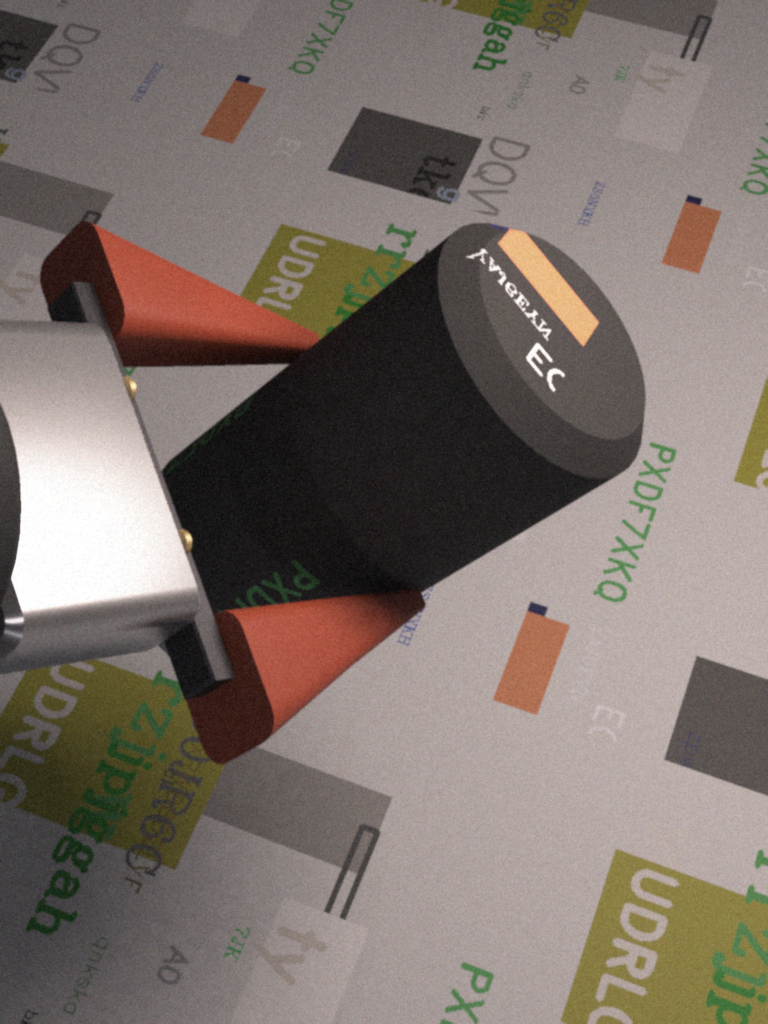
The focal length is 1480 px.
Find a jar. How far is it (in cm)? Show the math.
Pixel: (416, 430)
Opposite edges: (334, 328), (473, 561)
Apparent span = √((473 − 334)² + (561 − 328)²) = 271 px
Physical span ≈ 6.0 cm
Distance from the camera = focal length × physical span / apparent span = 1480 × 6.0 / 271 = 32.8 cm
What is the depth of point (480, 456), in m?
0.30
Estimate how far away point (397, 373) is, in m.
0.30
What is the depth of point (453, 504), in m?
0.31
